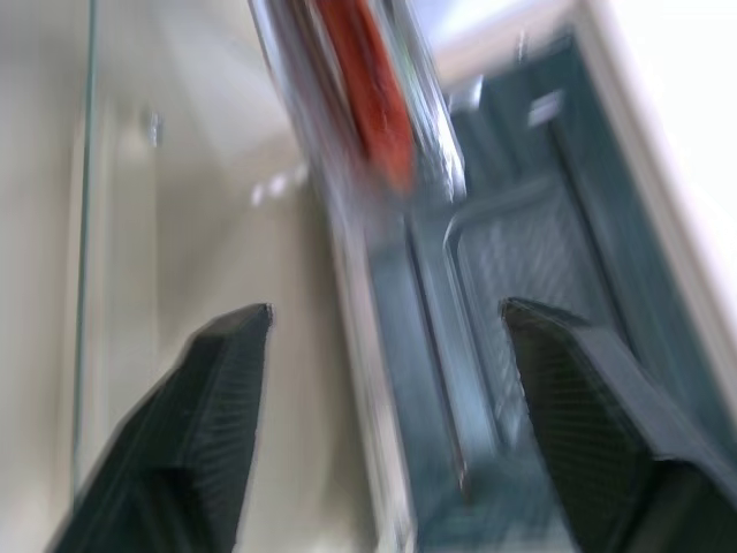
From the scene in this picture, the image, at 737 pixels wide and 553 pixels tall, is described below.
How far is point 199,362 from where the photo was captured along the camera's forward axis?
70mm

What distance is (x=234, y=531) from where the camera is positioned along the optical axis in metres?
0.07

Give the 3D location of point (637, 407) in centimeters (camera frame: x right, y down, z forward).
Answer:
(3.7, 1.8, 6.0)

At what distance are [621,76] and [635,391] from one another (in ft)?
0.61

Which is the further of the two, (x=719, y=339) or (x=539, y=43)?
(x=539, y=43)

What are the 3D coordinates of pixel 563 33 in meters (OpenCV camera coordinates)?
(0.099, -0.120, 0.222)

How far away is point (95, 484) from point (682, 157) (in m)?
0.22

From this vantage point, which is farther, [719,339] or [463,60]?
[463,60]

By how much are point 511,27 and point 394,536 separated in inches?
10.53

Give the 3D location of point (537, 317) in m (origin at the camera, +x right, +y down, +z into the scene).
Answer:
(0.033, 0.008, 0.086)

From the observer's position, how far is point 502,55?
0.817ft

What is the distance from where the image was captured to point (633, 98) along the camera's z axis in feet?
0.63

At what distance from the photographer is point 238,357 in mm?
77

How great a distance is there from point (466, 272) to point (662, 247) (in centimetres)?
23.0

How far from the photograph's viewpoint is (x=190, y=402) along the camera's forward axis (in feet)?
0.21

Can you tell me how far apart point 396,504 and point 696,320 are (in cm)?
15.8

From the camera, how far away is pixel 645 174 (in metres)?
0.19

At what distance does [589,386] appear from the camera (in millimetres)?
65

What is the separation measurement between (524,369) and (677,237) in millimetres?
131

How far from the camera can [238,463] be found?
0.239ft
